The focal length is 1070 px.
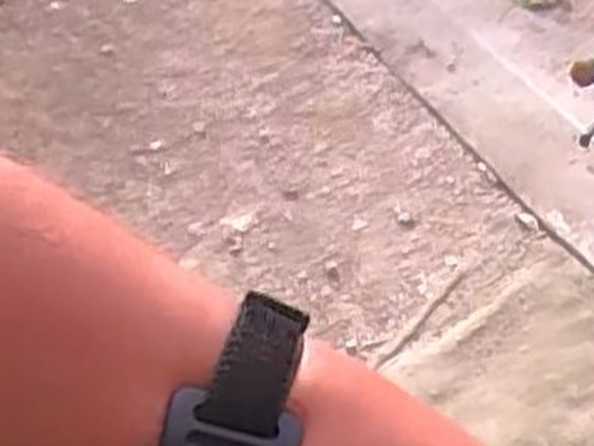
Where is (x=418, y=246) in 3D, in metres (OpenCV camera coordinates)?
(0.122, 0.023, 1.075)

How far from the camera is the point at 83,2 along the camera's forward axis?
1462mm

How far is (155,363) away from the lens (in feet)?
0.94

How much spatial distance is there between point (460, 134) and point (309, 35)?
0.800 ft

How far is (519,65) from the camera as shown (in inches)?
48.22

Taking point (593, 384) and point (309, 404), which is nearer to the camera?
point (309, 404)

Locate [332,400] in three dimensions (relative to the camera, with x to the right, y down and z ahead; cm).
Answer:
(1.0, 4.8, 29.2)

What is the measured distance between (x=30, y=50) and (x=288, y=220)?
0.45 m

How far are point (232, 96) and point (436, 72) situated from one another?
23.9cm

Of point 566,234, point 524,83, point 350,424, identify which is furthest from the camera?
point 524,83

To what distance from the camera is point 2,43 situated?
1353 millimetres

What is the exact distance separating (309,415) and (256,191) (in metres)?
0.86

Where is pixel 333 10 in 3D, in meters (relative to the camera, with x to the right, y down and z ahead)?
(0.046, -0.263, 1.316)

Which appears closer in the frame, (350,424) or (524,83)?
(350,424)

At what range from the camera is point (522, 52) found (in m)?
1.24

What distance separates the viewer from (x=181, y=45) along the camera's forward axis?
1281 mm

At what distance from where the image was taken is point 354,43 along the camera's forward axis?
51.67 inches

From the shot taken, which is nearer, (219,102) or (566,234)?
(566,234)

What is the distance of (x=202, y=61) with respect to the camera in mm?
1278

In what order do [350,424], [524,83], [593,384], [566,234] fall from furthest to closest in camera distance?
[524,83] → [566,234] → [593,384] → [350,424]

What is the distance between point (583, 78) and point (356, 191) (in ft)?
0.86

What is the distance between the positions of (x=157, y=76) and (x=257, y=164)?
0.20 metres

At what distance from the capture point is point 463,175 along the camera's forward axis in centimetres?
113.7
